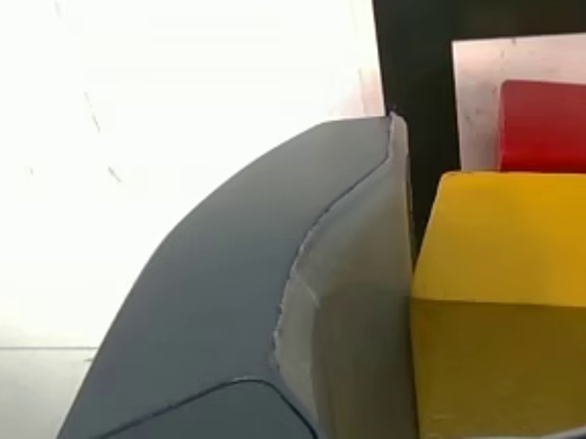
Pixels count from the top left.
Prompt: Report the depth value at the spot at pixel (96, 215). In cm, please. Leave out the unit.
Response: 23.5

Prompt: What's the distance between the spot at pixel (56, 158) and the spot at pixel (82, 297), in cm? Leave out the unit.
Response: 4.7

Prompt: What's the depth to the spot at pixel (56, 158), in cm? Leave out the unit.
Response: 22.9

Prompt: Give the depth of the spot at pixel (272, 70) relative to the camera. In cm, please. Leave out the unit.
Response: 20.1

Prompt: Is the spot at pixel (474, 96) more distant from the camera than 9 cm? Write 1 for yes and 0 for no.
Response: 1

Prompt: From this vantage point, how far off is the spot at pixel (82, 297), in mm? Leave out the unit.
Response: 252

